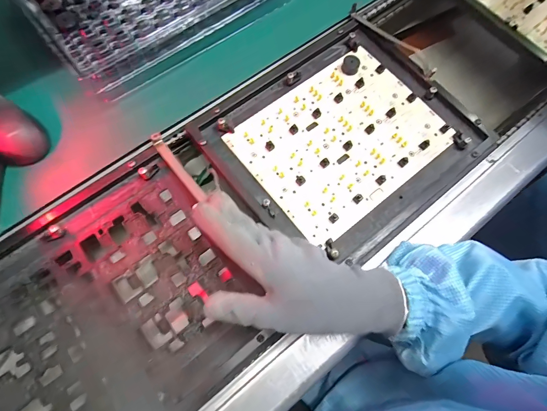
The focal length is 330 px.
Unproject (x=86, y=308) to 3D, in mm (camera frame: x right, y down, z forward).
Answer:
(-178, 98, 317)

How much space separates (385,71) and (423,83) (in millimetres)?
47

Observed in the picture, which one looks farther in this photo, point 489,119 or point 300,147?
point 489,119

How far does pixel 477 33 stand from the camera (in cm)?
47.3

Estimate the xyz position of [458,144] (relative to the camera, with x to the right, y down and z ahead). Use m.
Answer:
(0.212, -0.070, 0.379)

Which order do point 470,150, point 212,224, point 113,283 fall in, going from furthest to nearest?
point 470,150, point 113,283, point 212,224

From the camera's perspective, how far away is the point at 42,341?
305 millimetres

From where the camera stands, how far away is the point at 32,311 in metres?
0.315

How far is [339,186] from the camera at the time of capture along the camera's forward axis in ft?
1.186

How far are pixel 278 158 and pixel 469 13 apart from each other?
340 mm

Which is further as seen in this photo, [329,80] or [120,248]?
[329,80]

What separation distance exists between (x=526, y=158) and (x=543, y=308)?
0.237m

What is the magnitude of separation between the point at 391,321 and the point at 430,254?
0.070 meters

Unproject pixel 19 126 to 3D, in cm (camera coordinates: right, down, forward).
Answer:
(-25.5, -7.9, 33.3)

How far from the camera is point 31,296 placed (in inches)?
12.57

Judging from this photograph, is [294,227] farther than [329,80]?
No

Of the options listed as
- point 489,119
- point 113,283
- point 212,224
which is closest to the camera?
point 212,224

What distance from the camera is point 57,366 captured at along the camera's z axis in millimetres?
299

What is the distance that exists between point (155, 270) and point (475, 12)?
0.508 metres

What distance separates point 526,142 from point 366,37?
0.236 meters

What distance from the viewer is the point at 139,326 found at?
31.4 centimetres

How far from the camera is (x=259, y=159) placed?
36.8 cm

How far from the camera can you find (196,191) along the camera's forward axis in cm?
33.6
